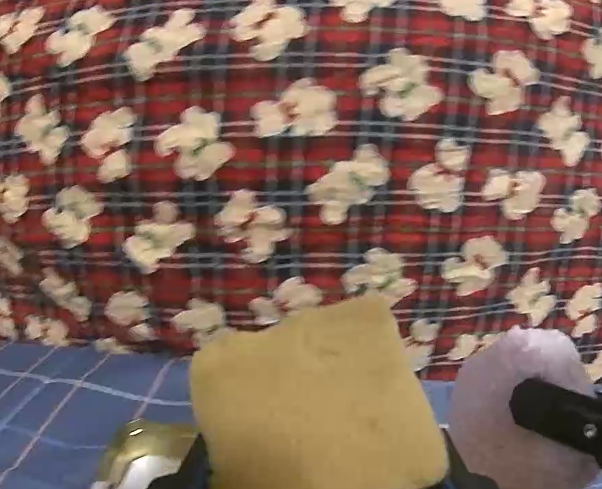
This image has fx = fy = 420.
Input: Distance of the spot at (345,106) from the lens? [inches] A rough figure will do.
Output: About 15 in.
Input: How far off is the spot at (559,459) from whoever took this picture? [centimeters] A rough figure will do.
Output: About 11 cm.
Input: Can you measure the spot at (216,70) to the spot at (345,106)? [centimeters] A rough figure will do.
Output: About 13 cm.
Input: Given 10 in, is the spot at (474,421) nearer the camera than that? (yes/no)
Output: Yes.
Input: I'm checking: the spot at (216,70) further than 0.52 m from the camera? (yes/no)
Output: No.
